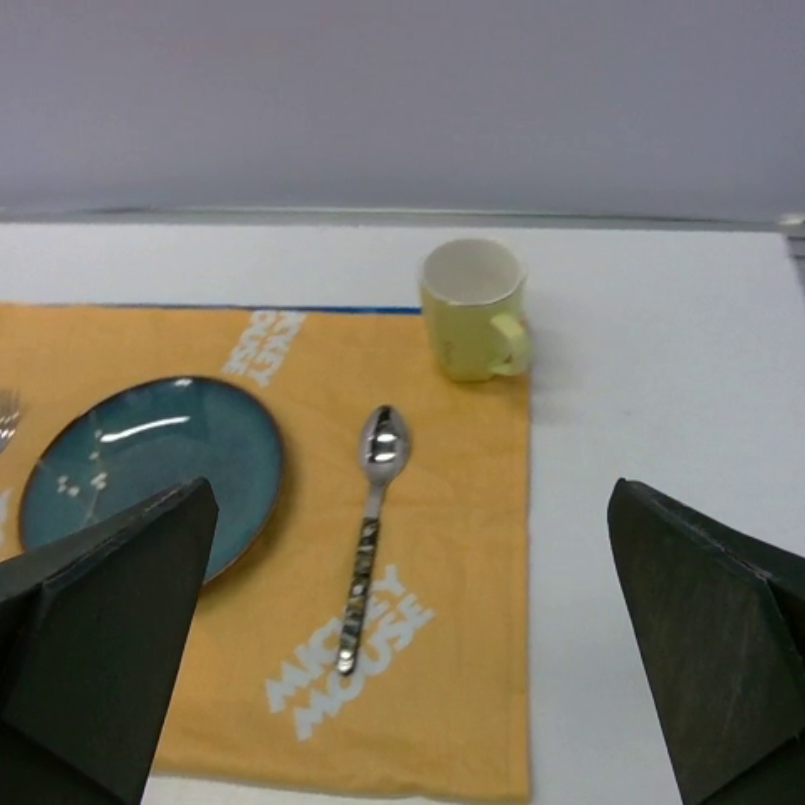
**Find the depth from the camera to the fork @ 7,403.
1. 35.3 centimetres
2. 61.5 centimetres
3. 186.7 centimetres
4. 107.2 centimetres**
2. 61.5 centimetres

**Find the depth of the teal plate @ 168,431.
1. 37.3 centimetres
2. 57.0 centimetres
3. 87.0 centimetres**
2. 57.0 centimetres

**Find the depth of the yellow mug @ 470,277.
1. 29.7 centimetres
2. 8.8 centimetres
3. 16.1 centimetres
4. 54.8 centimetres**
4. 54.8 centimetres

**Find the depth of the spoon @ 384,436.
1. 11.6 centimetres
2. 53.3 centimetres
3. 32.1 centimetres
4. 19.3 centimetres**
2. 53.3 centimetres

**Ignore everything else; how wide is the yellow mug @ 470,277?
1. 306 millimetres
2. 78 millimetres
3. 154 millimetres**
2. 78 millimetres

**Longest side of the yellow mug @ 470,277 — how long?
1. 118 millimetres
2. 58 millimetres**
1. 118 millimetres

